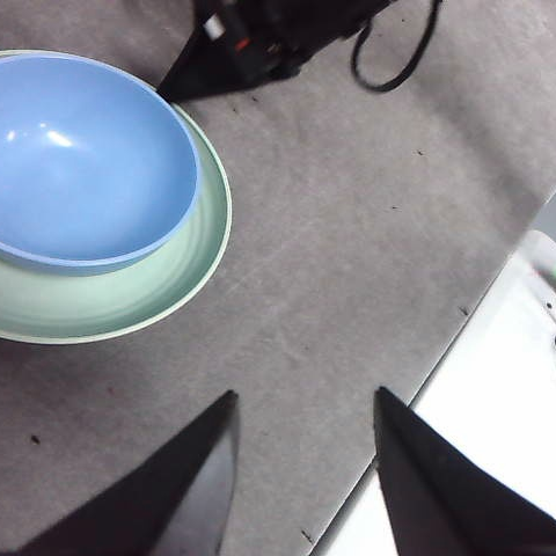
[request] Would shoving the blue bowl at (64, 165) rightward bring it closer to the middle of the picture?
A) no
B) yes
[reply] B
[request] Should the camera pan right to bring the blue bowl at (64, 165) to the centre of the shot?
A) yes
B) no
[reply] B
